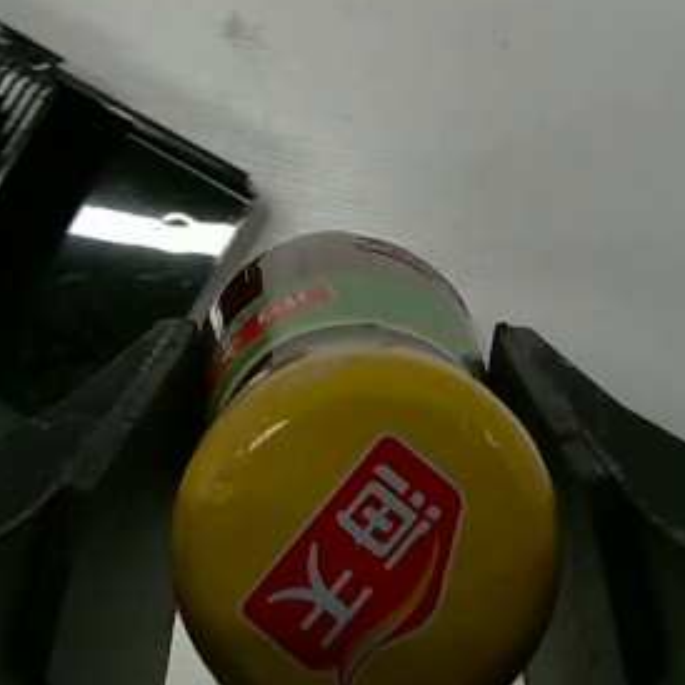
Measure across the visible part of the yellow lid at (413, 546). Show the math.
True size ≈ 3.2 cm
Edges: (173, 546), (558, 546)
Apparent size = 558 − 173 = 385 px
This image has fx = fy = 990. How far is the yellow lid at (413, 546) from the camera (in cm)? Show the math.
Depth = focal length × true size / apparent size = 990 × 3.2 / 385 = 8.2 cm
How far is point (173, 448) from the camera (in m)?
0.122
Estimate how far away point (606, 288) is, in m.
0.388
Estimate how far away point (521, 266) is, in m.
0.389
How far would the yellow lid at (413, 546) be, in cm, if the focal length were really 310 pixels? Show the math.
Depth = focal length × true size / apparent size = 310 × 3.2 / 385 = 2.6 cm
